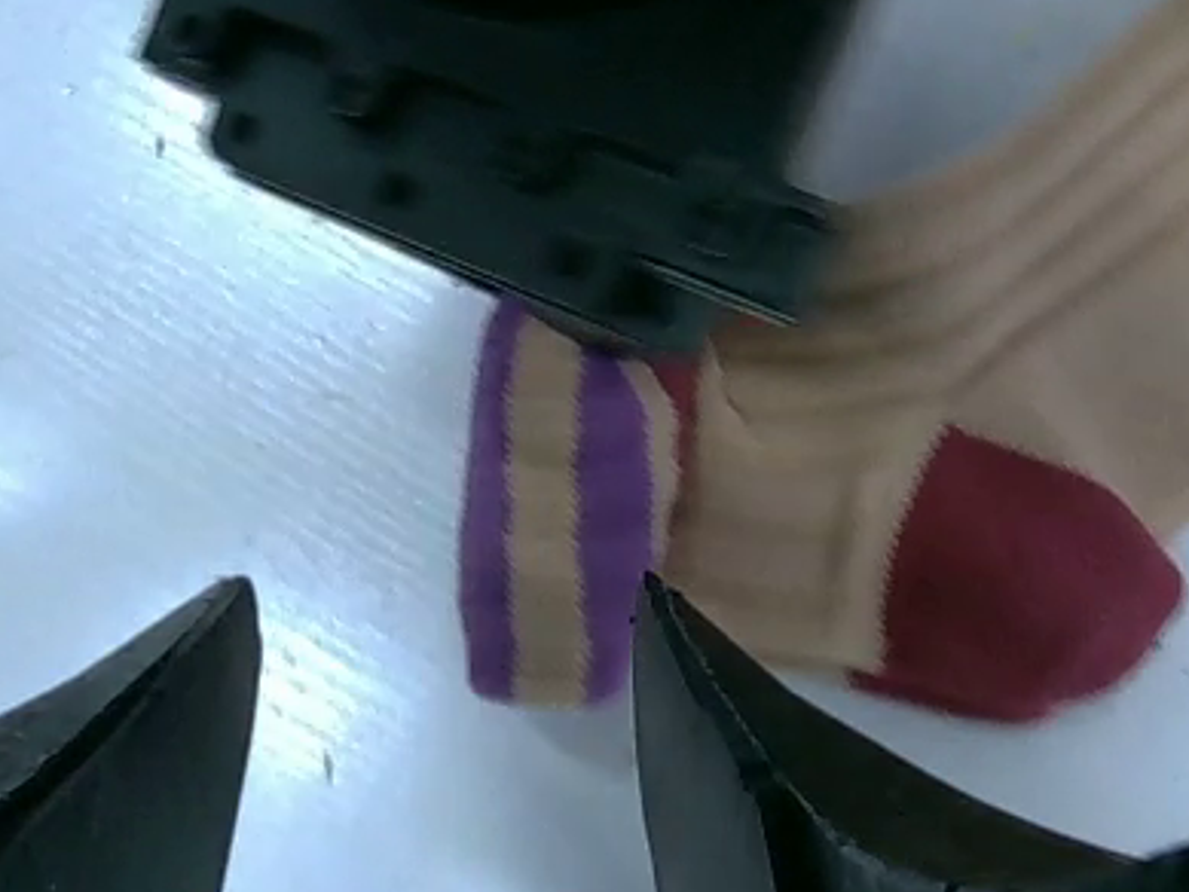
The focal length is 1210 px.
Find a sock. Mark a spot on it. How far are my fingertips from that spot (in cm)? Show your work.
Where the fingertips would meet: pixel (440, 616), depth ≈ 14.9 cm
Sock: pixel (924, 490), depth ≈ 20.5 cm
Forward = object depth - fingertip depth = 20.5 - 14.9 = 5.6 cm
Right of the fingertips ≈ 8.1 cm
Down from the fingertips ≈ -1.5 cm
Straight-line distance = √(forward² + right² + down²) = √(5.6² + 8.1² + (-1.5)²) = 10.0 cm
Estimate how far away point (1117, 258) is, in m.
0.22
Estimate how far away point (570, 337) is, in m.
0.19
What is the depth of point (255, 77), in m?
0.13
